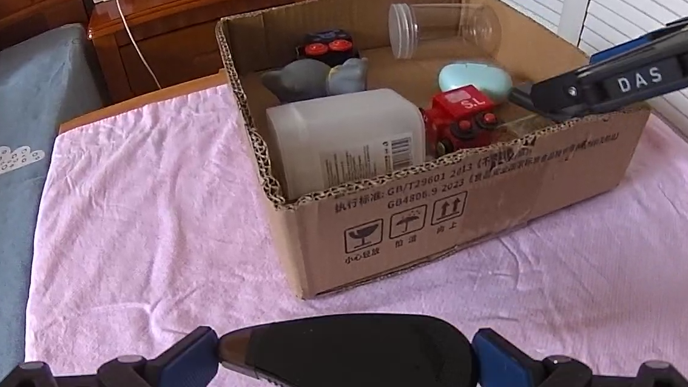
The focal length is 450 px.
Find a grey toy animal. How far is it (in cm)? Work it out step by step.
Pixel: (302, 80)
Edge pixels: (265, 85), (366, 69)
Size in the image = sqrt((366 - 265)**2 + (85 - 69)**2) = 102 px
Actual size ~ 7.1 cm
Distance from the camera = focal length * actual size / size in the image = 450 * 7.1 / 102 = 31.3 cm
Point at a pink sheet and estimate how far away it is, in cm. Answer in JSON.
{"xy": [154, 239], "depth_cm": 27.8}
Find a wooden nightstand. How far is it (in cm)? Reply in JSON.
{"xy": [170, 14], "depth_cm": 75.1}
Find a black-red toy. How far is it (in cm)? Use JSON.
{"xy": [332, 47], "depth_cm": 35.5}
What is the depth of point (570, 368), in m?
0.09
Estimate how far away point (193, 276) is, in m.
0.26
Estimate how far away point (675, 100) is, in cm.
48.5
